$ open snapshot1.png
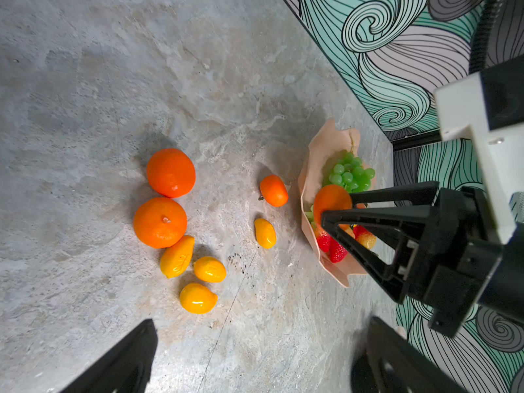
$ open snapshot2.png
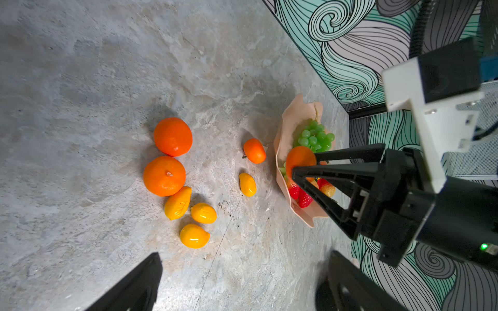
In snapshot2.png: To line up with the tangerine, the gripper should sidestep left.
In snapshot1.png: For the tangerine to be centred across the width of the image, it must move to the right.
